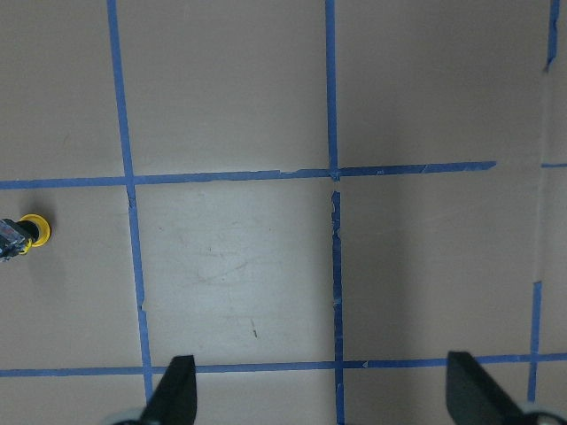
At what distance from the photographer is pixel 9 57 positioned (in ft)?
1.511

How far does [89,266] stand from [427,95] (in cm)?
44.7

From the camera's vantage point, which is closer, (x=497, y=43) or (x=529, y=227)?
(x=497, y=43)

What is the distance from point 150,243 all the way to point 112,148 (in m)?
0.119

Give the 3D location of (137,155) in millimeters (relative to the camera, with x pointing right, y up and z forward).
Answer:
(-174, 66, 476)

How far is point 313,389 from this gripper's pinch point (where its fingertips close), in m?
0.394

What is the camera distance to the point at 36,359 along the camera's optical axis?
518 mm

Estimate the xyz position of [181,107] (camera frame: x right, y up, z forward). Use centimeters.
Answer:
(-12.1, 11.9, 46.7)

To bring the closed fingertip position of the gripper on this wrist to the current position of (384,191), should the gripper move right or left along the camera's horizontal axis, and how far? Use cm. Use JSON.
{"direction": "right", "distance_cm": 10.1}

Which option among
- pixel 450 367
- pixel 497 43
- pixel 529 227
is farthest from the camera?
pixel 529 227

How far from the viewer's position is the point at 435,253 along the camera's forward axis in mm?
489

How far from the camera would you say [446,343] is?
1.661 ft

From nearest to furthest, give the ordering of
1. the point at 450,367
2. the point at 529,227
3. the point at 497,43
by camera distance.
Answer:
the point at 450,367 → the point at 497,43 → the point at 529,227

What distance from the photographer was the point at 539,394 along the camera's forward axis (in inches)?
20.33

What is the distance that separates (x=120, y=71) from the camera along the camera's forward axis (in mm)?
461

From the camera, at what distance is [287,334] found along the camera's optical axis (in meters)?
0.507

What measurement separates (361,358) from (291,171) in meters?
0.248

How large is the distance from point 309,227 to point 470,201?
0.626 feet

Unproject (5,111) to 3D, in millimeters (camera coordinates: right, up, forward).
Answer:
(-325, 116, 470)

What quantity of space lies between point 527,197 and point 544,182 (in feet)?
0.083

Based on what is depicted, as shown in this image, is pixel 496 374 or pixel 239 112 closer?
pixel 239 112

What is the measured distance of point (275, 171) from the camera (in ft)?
1.563

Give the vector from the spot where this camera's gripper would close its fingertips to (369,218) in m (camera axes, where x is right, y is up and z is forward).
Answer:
(0.085, 0.051, 0.323)

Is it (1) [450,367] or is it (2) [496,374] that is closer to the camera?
(1) [450,367]

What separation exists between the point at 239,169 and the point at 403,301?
9.99 inches

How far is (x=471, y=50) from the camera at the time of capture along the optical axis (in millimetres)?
453

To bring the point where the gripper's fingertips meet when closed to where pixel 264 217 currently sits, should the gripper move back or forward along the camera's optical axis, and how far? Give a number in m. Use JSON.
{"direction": "forward", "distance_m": 0.325}
